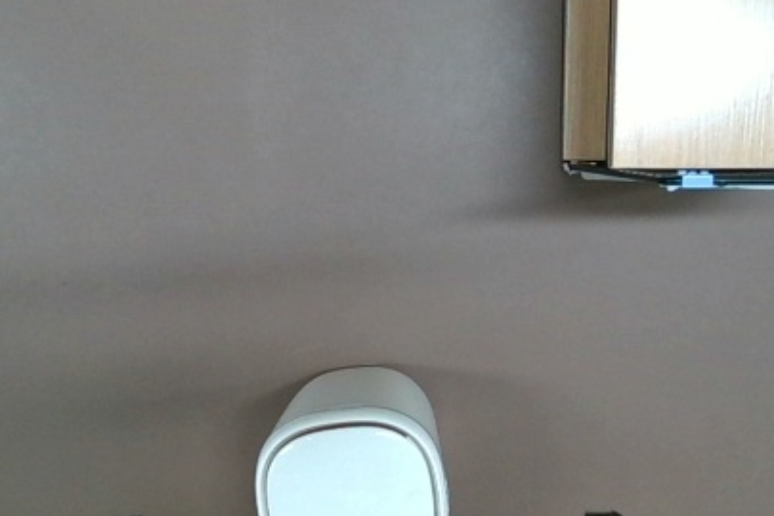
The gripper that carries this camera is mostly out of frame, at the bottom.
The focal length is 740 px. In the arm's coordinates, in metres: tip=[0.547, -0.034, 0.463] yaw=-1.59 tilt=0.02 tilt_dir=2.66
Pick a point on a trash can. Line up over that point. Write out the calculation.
Trash can: at (356, 476)
Where the gripper would land: (414, 238)
Error right in the image ≈ -0.041 m
Error up in the image ≈ -0.149 m
Image right, in the arm's axes = (cos(yaw), sin(yaw)) = (cos(-1.59), sin(-1.59)) = (-0.019, -1.000)
Image up, in the arm's axes = (-sin(yaw), cos(yaw)) = (1.000, -0.019)
Move = error right × image right + error up × image up = -0.041 × (-0.019, -1.000) + (-0.149) × (1.000, -0.019) = (-0.148, 0.044) m
Goal = tip + move = (0.547, -0.034) + (-0.148, 0.044) = (0.399, 0.010) m
Distance to move = √((-0.148)² + 0.044²) = 0.154 m
Lined up before the move (within 0.02 m)? 0.154 ≥ 0.02, so no
